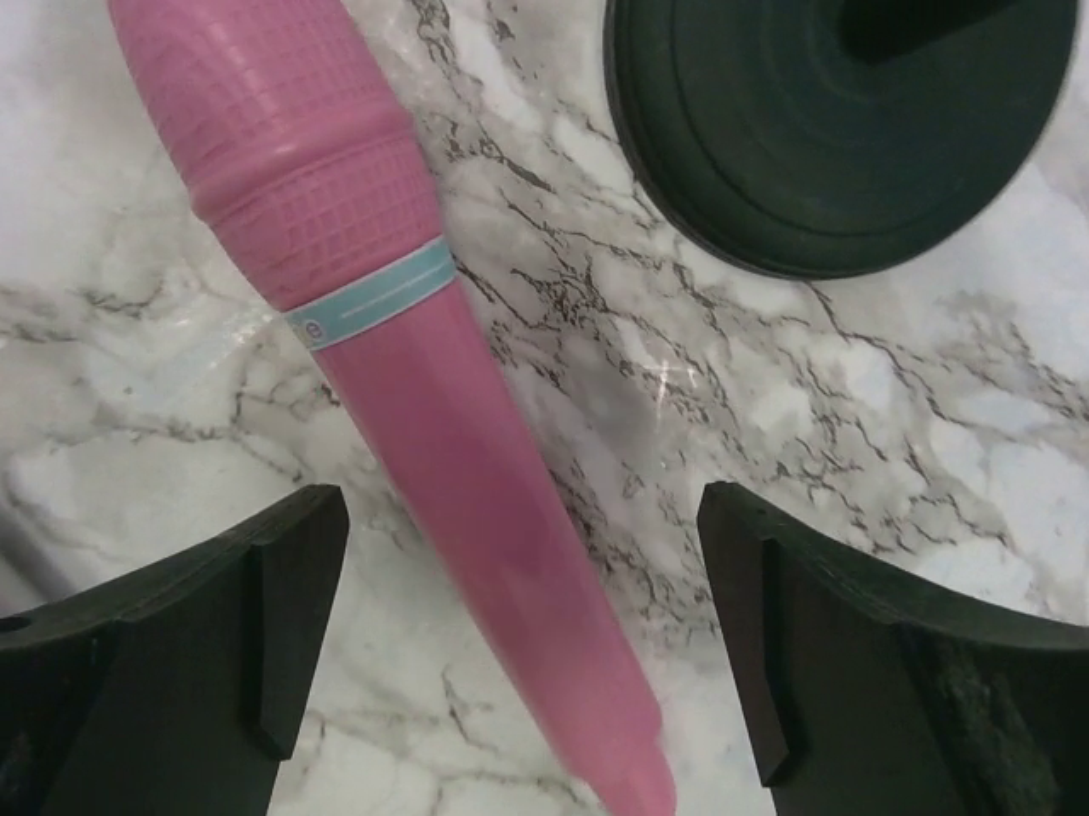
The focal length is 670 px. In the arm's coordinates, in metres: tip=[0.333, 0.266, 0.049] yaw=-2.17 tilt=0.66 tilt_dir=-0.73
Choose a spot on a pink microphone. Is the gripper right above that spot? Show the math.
Pink microphone: at (281, 123)
Going straight down, the gripper lands at: (521, 499)
Error right in the picture ≈ -0.041 m
Error up in the picture ≈ 0.075 m
Picture right, in the arm's axes = (cos(yaw), sin(yaw)) = (cos(-2.17), sin(-2.17)) = (-0.564, -0.826)
Picture up, in the arm's axes = (-sin(yaw), cos(yaw)) = (0.826, -0.564)
Move = error right × picture right + error up × picture up = -0.041 × (-0.564, -0.826) + 0.075 × (0.826, -0.564) = (0.085, -0.008) m
Target = tip + move = (0.333, 0.266) + (0.085, -0.008) = (0.418, 0.258) m
Length of the move = √(0.085² + (-0.008)²) = 0.085 m
Lined up (within 0.02 m)? 0.085 ≥ 0.02, so no
